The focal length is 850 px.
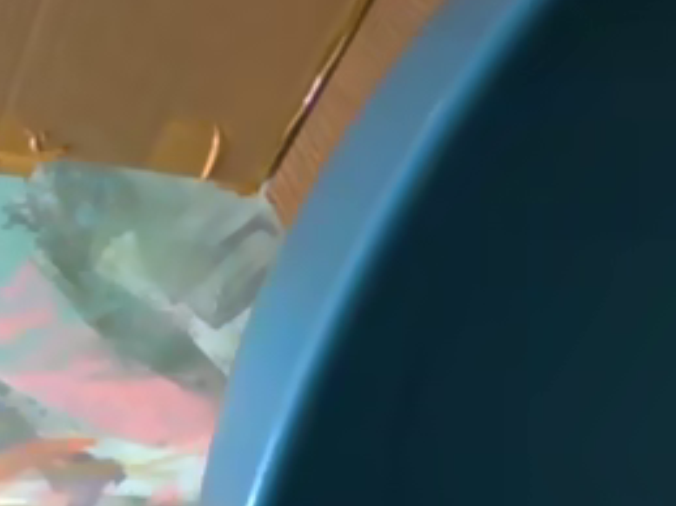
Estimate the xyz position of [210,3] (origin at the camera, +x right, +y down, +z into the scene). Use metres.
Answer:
(-0.073, -0.140, 0.471)

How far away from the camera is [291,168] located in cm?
55.4

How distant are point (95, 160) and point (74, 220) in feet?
0.166

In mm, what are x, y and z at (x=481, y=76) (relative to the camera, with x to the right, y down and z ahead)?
(10, -13, 64)

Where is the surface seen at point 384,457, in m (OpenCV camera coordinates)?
(0.005, 0.025, 0.107)

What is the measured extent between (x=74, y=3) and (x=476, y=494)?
0.390 m

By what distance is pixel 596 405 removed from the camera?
0.405ft

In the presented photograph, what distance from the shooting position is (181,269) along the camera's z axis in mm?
616

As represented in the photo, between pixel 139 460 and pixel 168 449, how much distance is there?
1.12 inches

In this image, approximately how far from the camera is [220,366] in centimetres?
72.3

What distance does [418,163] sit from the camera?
6.4 centimetres

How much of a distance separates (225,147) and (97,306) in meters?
0.159

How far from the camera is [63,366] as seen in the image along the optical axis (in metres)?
0.634

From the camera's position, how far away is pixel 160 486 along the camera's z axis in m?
0.820

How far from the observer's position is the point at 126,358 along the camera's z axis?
0.659m

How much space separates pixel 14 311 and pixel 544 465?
1.689 ft

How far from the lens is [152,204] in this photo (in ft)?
1.829

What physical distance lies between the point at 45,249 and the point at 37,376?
0.135 meters
